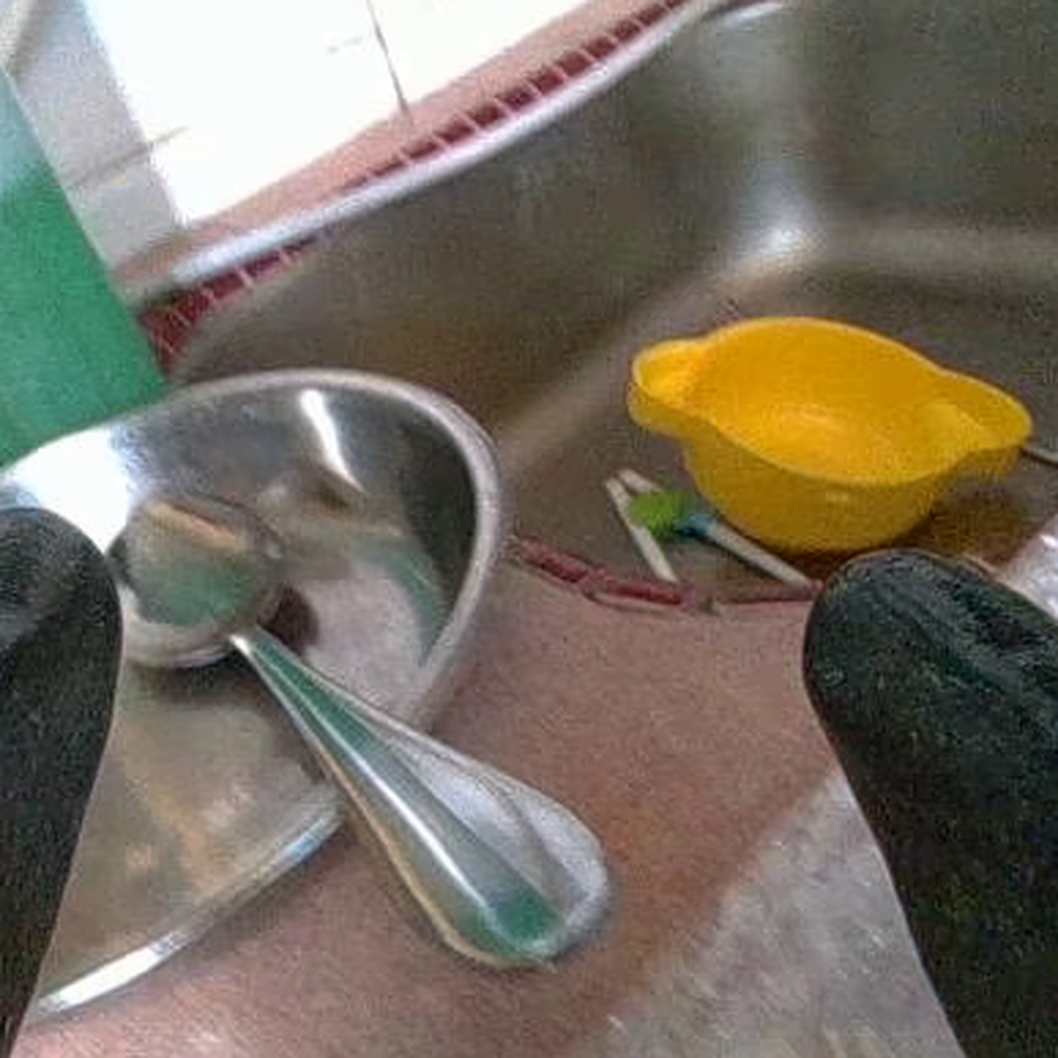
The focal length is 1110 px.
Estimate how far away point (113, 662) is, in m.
0.098
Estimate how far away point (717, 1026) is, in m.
0.119
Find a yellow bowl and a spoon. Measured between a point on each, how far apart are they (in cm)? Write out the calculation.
Yellow bowl: at (821, 425), depth ≈ 42.9 cm
Spoon: at (332, 758), depth ≈ 14.3 cm
Offset in the image plane ≈ 18.8 cm
Depth offset = 42.9 - 14.3 = 28.6 cm
Total distance = √(offset in the image plane² + depth offset²) = √(18.8² + 28.6²) = 34.2 cm
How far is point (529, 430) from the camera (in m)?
0.504
